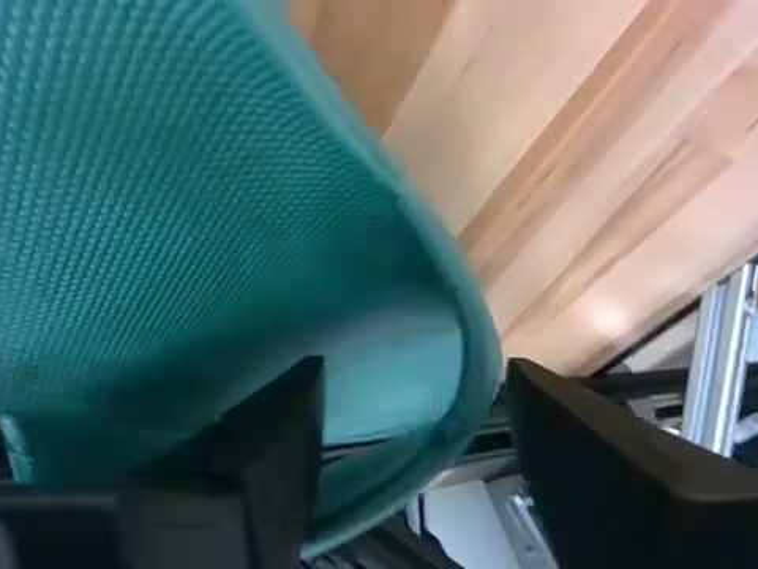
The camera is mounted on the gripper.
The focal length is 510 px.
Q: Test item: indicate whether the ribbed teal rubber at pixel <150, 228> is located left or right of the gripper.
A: left
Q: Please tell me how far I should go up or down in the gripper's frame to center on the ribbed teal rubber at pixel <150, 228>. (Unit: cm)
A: up 3.2
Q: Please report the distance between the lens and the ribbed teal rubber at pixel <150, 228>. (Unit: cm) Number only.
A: 10.0
